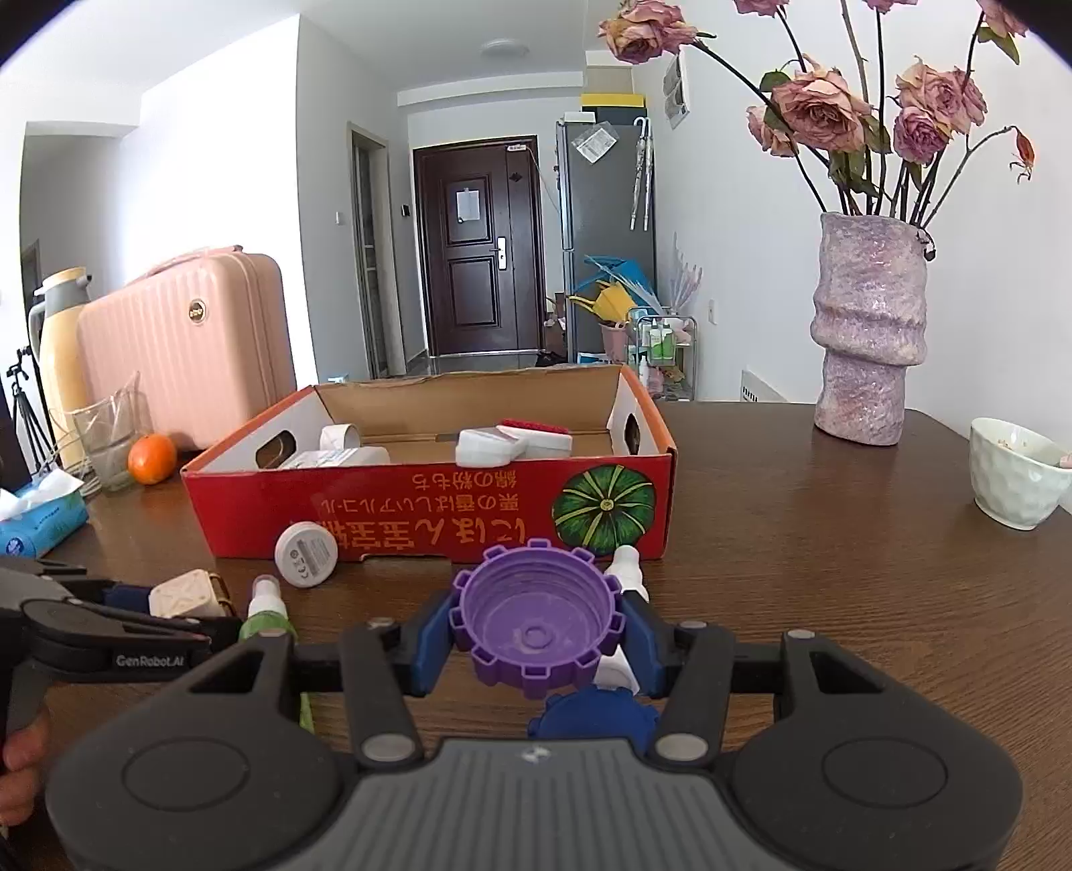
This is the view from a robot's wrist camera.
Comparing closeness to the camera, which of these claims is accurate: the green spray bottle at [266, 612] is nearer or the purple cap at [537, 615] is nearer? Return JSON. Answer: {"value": "the purple cap is nearer"}
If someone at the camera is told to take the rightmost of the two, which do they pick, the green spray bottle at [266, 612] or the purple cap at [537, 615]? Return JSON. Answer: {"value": "the purple cap"}
